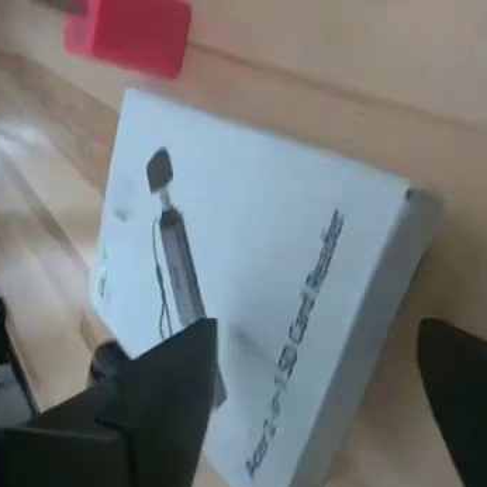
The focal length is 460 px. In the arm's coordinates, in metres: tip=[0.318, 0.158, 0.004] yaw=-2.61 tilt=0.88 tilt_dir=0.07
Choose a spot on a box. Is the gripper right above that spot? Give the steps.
Box: at (266, 237)
Going straight down, the gripper lands at: (320, 335)
Offset right in the picture ≈ -0.007 m
Offset up in the picture ≈ 0.024 m
Picture right, in the arm's axes = (cos(yaw), sin(yaw)) = (cos(-2.61), sin(-2.61)) = (-0.862, -0.507)
Picture up, in the arm's axes = (-sin(yaw), cos(yaw)) = (0.507, -0.862)
Move = offset right × picture right + offset up × picture up = -0.007 × (-0.862, -0.507) + 0.024 × (0.507, -0.862) = (0.018, -0.017) m
New position = tip + move = (0.318, 0.158) + (0.018, -0.017) = (0.336, 0.141) m
Length of the move = √(0.018² + (-0.017)²) = 0.025 m
Lined up (within 0.02 m)? 0.025 ≥ 0.02, so no
